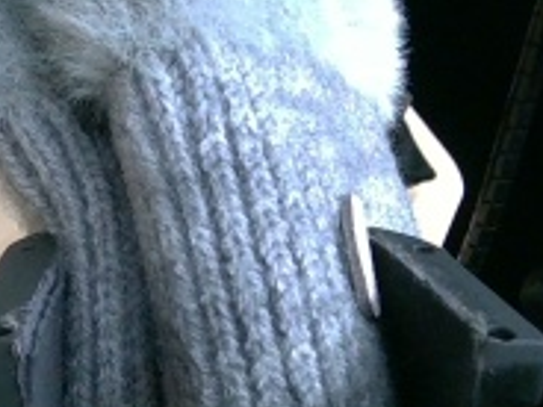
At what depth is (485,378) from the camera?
2.89 inches

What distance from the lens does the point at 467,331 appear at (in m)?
0.075

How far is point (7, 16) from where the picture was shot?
90mm

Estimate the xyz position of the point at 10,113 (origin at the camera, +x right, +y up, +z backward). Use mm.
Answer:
(-38, 13, -90)

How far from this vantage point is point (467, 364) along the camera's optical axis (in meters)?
0.075

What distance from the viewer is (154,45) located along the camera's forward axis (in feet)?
0.278

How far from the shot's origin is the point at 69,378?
84 millimetres

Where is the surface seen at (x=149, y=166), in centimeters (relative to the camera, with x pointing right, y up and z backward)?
(-1.6, 0.5, -8.2)

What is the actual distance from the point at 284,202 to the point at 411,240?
2.2cm

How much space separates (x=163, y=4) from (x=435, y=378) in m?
0.059

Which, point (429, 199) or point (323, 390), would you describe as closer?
point (323, 390)

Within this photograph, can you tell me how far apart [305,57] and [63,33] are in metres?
0.034

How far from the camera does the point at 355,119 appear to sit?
0.323ft

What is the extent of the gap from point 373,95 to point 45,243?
55 mm

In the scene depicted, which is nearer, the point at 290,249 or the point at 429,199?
the point at 290,249

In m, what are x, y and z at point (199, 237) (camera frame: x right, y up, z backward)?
(-0.009, -0.004, -0.080)

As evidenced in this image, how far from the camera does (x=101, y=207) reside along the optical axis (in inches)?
3.44

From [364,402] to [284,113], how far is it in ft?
0.128

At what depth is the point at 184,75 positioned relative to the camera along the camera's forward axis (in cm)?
8.4

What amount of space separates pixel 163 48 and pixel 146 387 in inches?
1.79

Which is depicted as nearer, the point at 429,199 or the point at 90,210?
the point at 90,210
